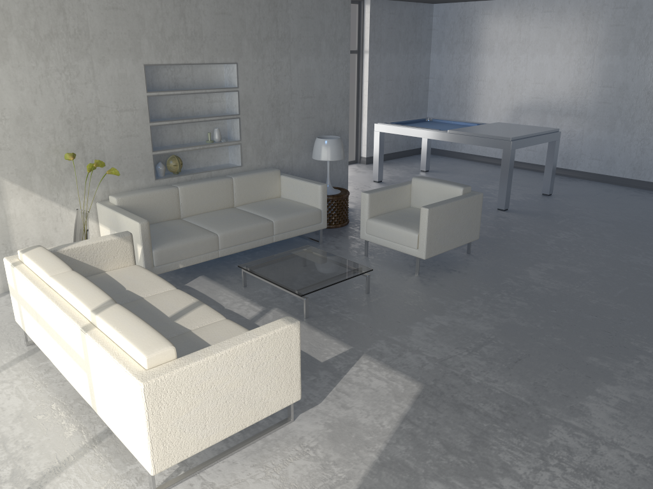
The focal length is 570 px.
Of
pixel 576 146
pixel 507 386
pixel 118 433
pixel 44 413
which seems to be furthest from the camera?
pixel 576 146

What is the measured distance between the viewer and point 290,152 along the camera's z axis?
237 inches

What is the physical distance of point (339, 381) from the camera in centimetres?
324

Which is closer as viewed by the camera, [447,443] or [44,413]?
[447,443]

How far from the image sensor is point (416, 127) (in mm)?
7349

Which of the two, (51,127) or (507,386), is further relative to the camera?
(51,127)

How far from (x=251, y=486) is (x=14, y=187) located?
310cm

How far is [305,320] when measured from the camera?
3.96m

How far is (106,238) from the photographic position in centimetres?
381

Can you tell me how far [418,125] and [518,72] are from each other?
203cm

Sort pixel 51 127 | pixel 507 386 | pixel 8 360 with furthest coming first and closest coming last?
pixel 51 127, pixel 8 360, pixel 507 386

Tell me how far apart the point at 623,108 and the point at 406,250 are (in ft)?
15.7

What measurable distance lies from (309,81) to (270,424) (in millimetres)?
4053

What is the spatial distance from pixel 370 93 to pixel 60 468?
7.46m

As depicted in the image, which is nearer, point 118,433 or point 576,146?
point 118,433

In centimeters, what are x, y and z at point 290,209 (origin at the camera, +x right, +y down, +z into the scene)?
(-33, -32, 526)

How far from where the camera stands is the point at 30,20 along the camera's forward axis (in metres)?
4.08

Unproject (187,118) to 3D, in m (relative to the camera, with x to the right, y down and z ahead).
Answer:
(-1.25, -1.14, 5.10)

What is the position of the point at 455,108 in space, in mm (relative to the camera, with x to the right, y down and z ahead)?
(2186, -2305, 9573)

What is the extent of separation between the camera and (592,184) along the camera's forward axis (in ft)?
26.1

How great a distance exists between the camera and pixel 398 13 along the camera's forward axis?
8.91 m

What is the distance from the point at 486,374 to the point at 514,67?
6.65 meters

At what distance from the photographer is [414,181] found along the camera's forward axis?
209 inches
